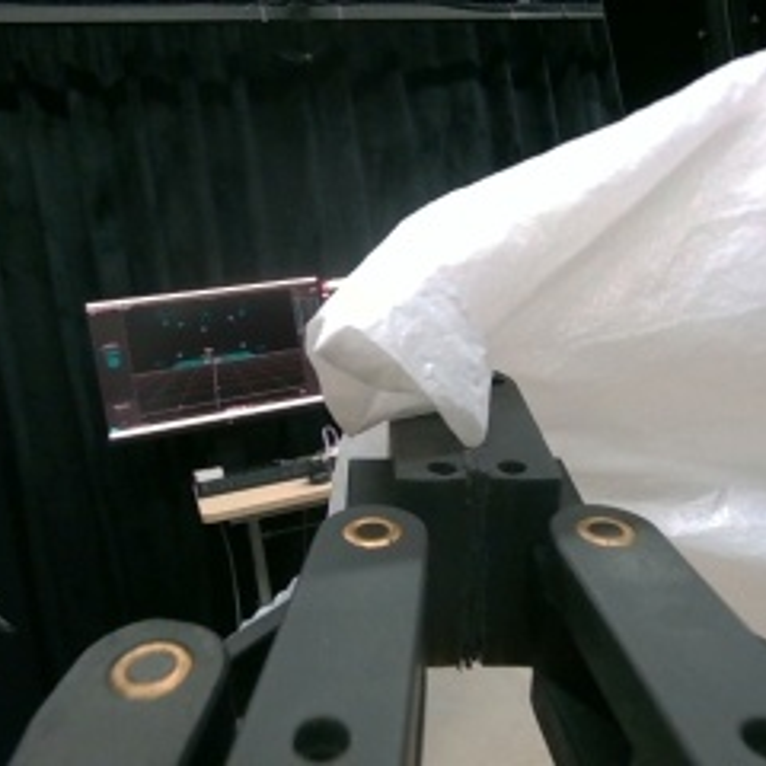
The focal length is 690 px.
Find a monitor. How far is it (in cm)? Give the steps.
Position in the image: (199, 349)
Endpoints: (204, 291), (220, 418)
Apparent span = sqrt((220 - 204)**2 + (418 - 291)**2) = 128 px
True span ~ 32.7 cm
Distance from the camera = focal length * true span / apparent span = 690 * 32.7 / 128 = 176.3 cm
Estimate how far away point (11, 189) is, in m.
1.876
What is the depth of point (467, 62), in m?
2.255
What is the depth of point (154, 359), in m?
1.728
